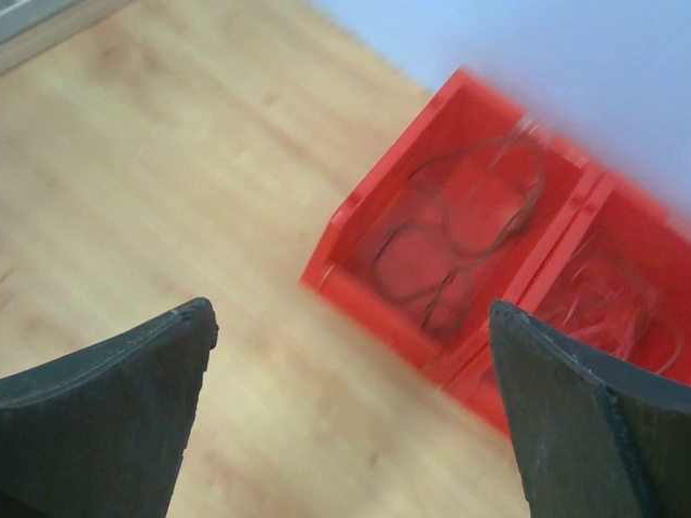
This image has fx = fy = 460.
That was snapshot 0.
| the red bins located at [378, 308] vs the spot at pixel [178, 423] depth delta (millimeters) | 181 |
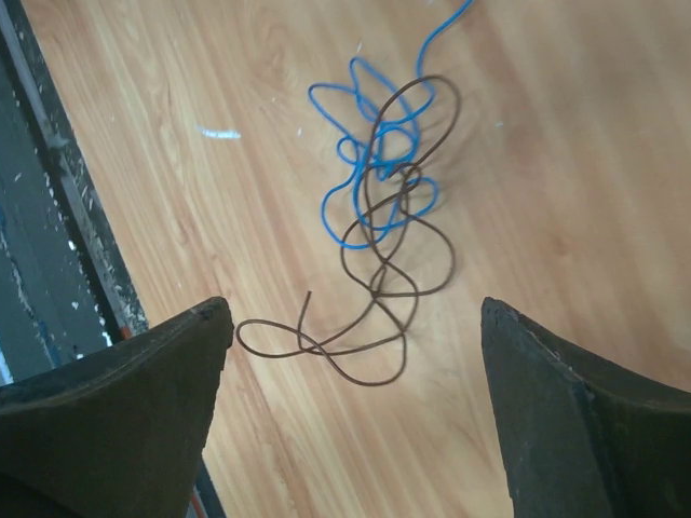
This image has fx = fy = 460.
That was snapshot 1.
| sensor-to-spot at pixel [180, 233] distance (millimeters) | 301 |
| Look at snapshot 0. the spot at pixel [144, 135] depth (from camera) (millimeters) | 379 |
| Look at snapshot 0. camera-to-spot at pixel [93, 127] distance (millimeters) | 379 |
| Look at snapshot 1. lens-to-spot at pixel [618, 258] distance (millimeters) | 199 |
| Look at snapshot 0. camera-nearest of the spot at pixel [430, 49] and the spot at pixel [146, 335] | spot at pixel [146, 335] |
